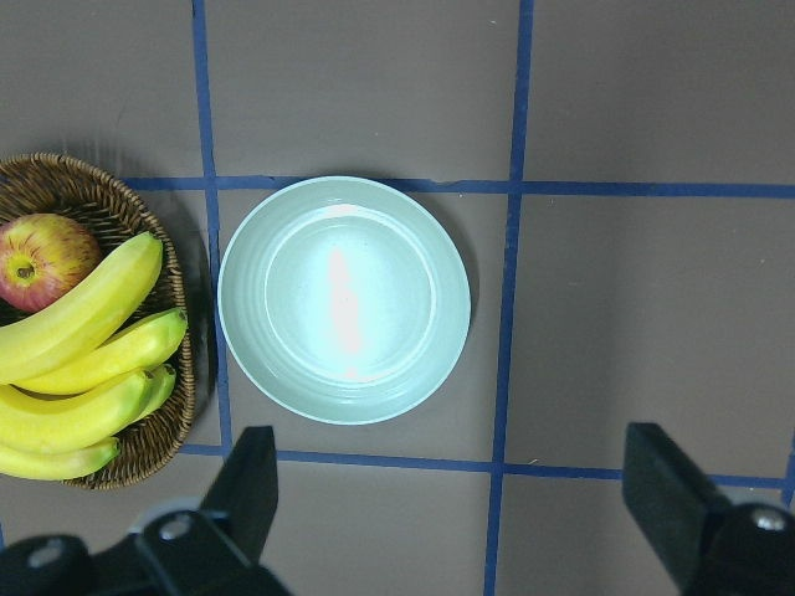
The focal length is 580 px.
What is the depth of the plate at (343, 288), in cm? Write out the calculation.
Physical size ~ 19.5 cm
Edges: (219, 300), (468, 300)
Size in the image = 468 - 219 = 249 px
Depth = focal length * physical size / size in the image = 580 * 19.5 / 249 = 45.4 cm
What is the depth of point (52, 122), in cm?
46.2
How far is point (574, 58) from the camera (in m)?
0.414
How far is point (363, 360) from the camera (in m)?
0.475
